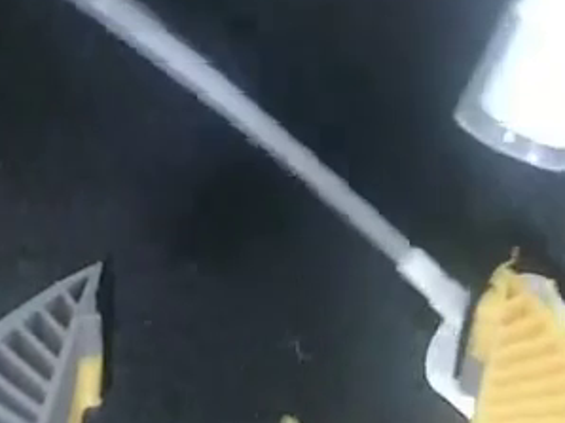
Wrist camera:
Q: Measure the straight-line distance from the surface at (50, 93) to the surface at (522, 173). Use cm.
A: 7.5 centimetres
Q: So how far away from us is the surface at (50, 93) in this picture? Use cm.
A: 13.1 centimetres
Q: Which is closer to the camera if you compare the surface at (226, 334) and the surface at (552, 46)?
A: the surface at (552, 46)
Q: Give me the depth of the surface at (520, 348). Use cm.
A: 11.6 centimetres
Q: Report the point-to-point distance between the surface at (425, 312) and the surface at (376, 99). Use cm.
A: 3.7 centimetres
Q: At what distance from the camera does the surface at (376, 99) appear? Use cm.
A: 13.3 centimetres
